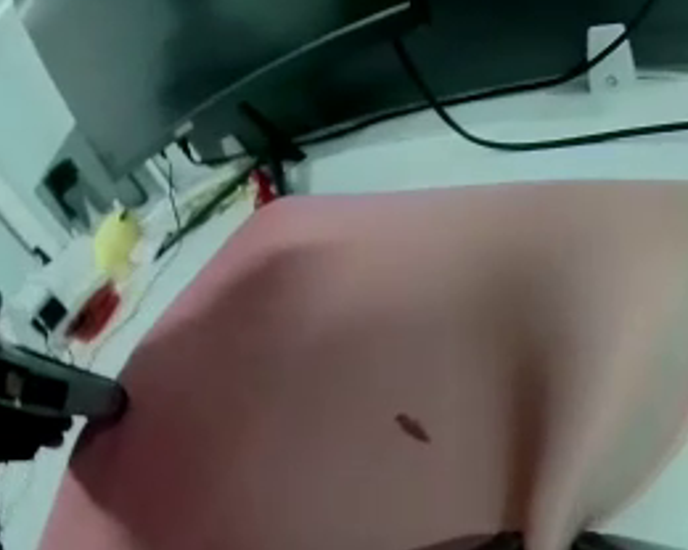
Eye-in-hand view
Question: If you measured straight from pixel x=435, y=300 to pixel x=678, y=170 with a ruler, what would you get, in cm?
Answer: Estimated: 16.4 cm.

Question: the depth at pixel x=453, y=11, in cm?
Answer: It's about 34.9 cm away.

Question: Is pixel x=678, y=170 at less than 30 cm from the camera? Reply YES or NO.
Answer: YES

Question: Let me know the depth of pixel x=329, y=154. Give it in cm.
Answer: Estimated at 49.6 cm.

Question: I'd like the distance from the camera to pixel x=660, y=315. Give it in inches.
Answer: Somewhere near 4.6 in.

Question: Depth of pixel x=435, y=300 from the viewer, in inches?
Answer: 7.6 in or so.

